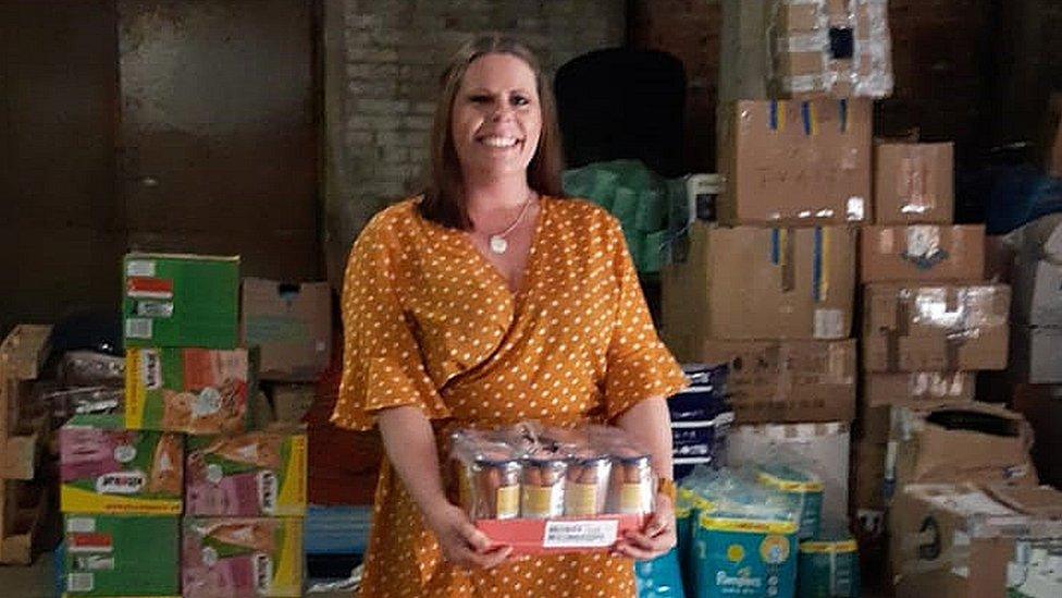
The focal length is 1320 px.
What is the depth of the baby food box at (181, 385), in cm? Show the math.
Endpoints: (124, 387), (255, 387)
Actual span: about 35.0 cm
Span in pixels = 255 - 124 = 131 px
Distance from the camera = focal length * actual span / span in pixels = 1320 * 35.0 / 131 = 352.7 cm
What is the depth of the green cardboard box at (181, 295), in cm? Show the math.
Endpoints: (121, 300), (241, 300)
Actual span: about 31.4 cm
Span in pixels = 241 - 121 = 120 px
Distance from the camera = focal length * actual span / span in pixels = 1320 * 31.4 / 120 = 345.4 cm
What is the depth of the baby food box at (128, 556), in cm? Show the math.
Endpoints: (62, 556), (180, 556)
Actual span: about 32.2 cm
Span in pixels = 180 - 62 = 118 px
Distance from the camera = focal length * actual span / span in pixels = 1320 * 32.2 / 118 = 360.2 cm
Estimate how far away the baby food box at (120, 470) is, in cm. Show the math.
Endpoints: (58, 464), (183, 464)
Actual span: about 33.8 cm
Span in pixels = 183 - 58 = 125 px
Distance from the camera = focal length * actual span / span in pixels = 1320 * 33.8 / 125 = 356.9 cm
